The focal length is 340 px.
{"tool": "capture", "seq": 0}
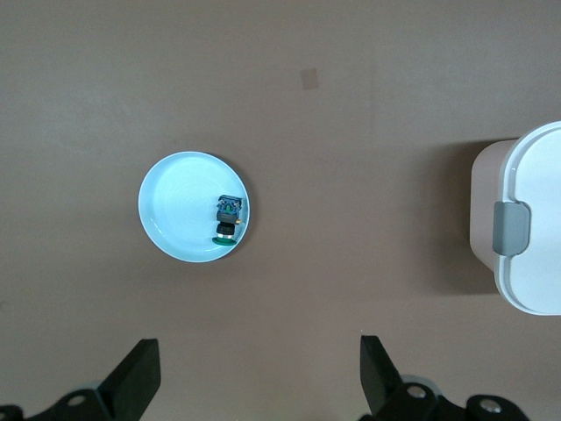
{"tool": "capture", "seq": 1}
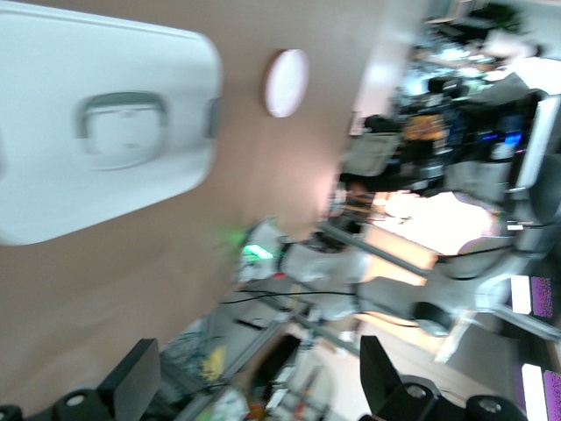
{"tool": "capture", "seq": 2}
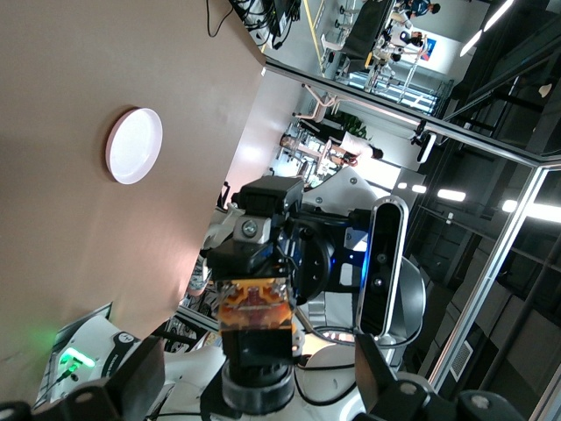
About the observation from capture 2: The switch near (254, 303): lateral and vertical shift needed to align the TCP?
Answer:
0.8 cm left, 0.3 cm up
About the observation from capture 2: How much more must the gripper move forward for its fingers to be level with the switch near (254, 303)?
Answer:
4.7 cm
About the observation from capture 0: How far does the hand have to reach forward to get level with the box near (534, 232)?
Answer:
23.4 cm
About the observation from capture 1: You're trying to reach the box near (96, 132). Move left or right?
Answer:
left
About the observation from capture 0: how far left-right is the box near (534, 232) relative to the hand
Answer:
30.4 cm right
